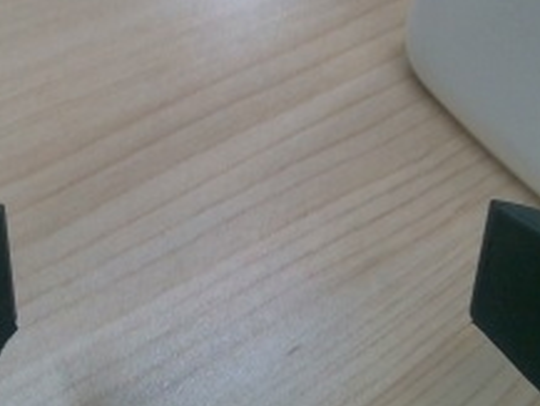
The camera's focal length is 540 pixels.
Give me the depth of the point at column 170, row 247. Answer in a sentence. -> The z-distance from the camera to the point at column 170, row 247 is 141 millimetres.
Give me the depth of the point at column 68, row 100. Answer in a sentence. -> The z-distance from the camera to the point at column 68, row 100 is 163 millimetres.
Give me the depth of the point at column 65, row 178. Answer in a sentence. -> The z-distance from the camera to the point at column 65, row 178 is 149 millimetres.
Give me the depth of the point at column 43, row 66. Answer in a sentence. -> The z-distance from the camera to the point at column 43, row 66 is 170 millimetres.
Give me the depth of the point at column 466, row 48. Answer in a sentence. -> The z-distance from the camera to the point at column 466, row 48 is 153 millimetres.
Give me the depth of the point at column 516, row 277. Answer in a sentence. -> The z-distance from the camera to the point at column 516, row 277 is 93 millimetres.
Distance of the point at column 205, row 198 from the lens? Answer in a sentence. -> Seen from the camera, the point at column 205, row 198 lies at a depth of 150 millimetres.
Measure how far the point at column 65, row 178 and the point at column 68, row 100 are from each other. Answer in a sentence. -> The real-world distance between the point at column 65, row 178 and the point at column 68, row 100 is approximately 30 millimetres.
